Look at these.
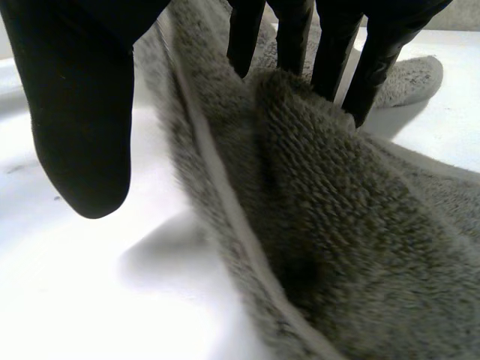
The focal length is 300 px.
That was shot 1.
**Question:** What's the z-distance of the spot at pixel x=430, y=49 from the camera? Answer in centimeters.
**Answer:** 47.4 cm

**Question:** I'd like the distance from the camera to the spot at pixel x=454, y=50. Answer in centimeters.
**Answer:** 45.7 cm

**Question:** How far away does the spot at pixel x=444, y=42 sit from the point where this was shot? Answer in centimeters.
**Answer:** 48.9 cm

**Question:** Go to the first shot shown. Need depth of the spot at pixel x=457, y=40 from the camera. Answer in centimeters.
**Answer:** 48.6 cm

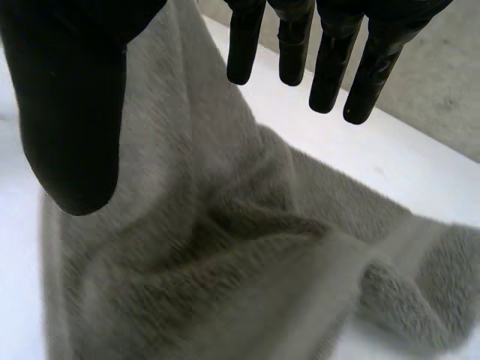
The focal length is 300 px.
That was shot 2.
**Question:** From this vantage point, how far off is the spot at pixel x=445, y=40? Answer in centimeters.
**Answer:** 57.3 cm

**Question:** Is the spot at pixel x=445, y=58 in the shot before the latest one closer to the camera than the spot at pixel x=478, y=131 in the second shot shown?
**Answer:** yep

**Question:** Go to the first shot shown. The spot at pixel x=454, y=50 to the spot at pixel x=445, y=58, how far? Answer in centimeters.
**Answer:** 4.0 cm

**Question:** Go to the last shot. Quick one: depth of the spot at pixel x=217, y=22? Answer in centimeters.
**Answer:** 87.2 cm

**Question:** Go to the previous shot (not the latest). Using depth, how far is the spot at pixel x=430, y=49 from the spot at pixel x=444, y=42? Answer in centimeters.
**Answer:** 4.0 cm

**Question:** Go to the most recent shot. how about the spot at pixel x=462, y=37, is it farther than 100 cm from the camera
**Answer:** nope

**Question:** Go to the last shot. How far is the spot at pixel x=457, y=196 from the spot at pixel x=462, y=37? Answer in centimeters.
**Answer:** 31.7 cm

